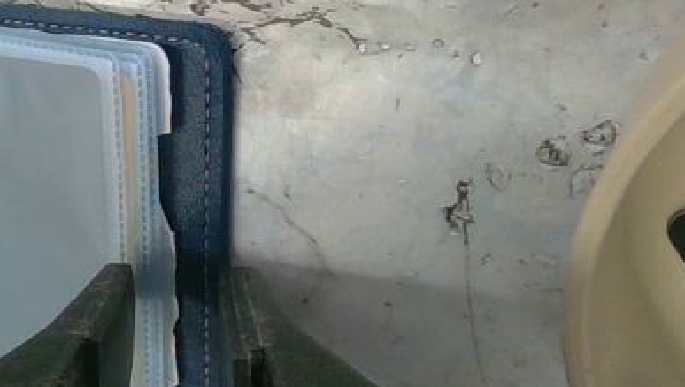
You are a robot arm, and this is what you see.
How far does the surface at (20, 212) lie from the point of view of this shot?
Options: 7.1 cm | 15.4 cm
15.4 cm
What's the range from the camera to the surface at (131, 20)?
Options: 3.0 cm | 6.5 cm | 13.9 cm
13.9 cm
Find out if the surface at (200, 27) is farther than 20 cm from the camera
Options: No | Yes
No
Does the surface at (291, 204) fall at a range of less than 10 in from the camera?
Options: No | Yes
Yes
